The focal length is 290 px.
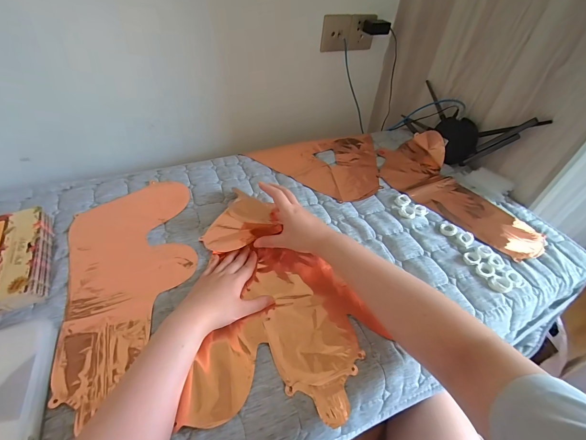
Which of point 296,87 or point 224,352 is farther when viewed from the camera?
point 296,87

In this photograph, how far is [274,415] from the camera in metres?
0.356

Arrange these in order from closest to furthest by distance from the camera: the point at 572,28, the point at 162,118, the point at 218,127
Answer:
the point at 572,28 → the point at 162,118 → the point at 218,127

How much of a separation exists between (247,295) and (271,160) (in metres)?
0.478

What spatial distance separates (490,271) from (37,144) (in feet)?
3.523

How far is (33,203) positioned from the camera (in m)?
0.589

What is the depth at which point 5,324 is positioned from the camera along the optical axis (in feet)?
1.385

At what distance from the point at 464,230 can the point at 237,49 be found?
796mm

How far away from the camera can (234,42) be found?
33.68 inches

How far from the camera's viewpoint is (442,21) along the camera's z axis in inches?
27.93

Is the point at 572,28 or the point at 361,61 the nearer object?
the point at 572,28

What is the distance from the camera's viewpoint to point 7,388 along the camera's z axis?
34.6 centimetres

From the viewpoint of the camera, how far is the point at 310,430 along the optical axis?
0.373 m

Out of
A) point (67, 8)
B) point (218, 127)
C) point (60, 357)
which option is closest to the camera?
point (60, 357)

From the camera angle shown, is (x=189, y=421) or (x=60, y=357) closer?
(x=189, y=421)

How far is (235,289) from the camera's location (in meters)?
0.442

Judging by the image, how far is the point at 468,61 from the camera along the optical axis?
68.4 centimetres

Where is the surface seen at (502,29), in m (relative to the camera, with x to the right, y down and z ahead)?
(0.438, -0.397, 0.602)

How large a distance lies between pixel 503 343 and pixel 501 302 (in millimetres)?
210

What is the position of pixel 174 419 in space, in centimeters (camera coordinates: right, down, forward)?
(-13.7, 23.2, 33.3)

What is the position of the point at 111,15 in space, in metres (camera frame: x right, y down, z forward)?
(-0.436, -0.493, 0.689)

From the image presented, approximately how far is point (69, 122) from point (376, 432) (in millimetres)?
1037

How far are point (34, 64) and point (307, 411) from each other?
2.957 ft
